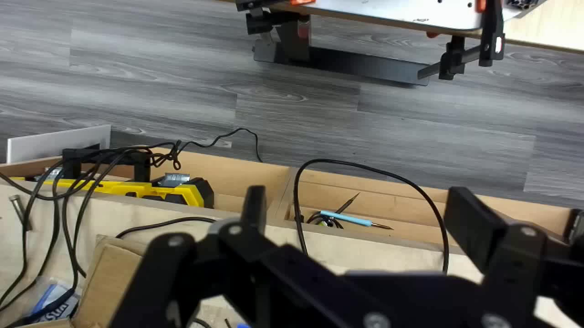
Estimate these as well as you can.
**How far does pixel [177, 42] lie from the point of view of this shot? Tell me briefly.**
Pixel [177, 42] sits about 4.9 feet away.

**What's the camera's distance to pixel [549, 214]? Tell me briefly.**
4.1 feet.

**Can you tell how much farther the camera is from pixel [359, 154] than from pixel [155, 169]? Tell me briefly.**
Around 2.2 feet deeper.

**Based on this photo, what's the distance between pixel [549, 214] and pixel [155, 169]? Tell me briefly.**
That's roughly 4.5 feet.

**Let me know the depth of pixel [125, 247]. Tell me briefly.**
About 1.6 feet from the camera.

